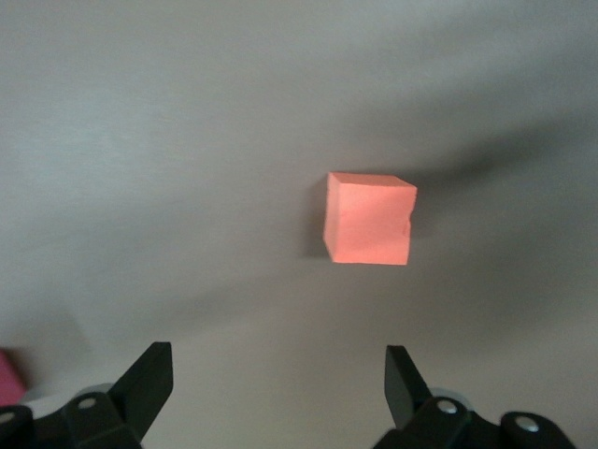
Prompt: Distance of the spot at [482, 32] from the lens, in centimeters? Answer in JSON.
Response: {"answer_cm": 29.1}

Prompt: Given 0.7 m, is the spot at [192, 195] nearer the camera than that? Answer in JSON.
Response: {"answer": true}

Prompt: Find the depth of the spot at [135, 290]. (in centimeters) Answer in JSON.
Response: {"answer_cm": 34.4}

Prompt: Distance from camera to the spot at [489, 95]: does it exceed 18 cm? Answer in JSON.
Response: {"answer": true}

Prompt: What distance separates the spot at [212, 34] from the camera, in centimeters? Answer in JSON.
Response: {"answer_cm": 28.4}

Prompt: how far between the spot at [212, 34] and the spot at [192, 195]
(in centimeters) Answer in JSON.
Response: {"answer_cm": 13.2}

